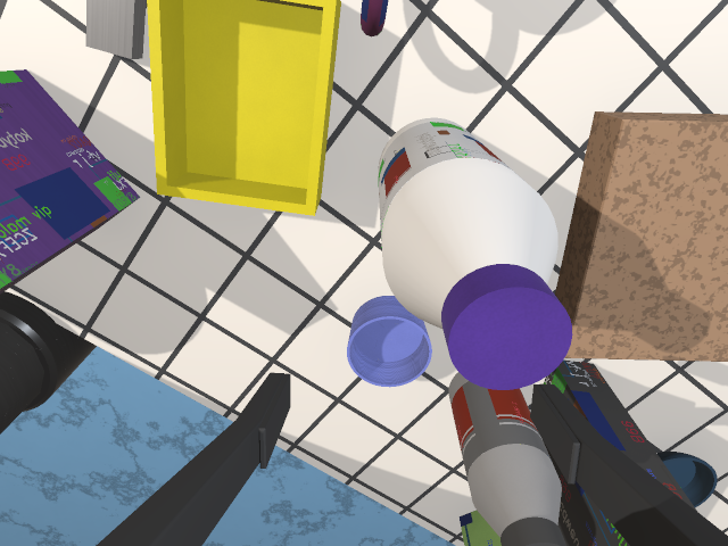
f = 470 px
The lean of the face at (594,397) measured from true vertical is 0 deg.
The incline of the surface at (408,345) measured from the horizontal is 1 deg.
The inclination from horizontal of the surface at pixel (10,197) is 90 deg.
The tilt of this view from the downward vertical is 26 deg.
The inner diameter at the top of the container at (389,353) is 4.9 cm.
